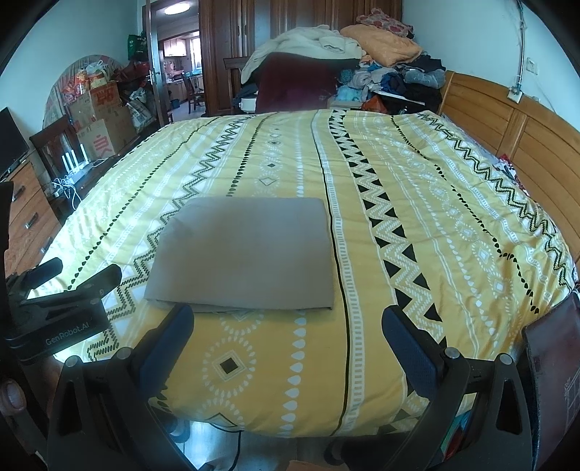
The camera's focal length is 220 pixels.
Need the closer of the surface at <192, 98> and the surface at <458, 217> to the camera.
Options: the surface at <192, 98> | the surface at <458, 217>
the surface at <458, 217>
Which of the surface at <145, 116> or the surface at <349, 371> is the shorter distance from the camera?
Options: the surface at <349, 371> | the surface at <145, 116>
the surface at <349, 371>
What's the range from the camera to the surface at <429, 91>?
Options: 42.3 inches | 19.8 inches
42.3 inches
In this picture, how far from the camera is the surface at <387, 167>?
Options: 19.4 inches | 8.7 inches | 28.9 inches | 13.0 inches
28.9 inches
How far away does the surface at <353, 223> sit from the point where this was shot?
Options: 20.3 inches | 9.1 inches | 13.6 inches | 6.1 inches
20.3 inches
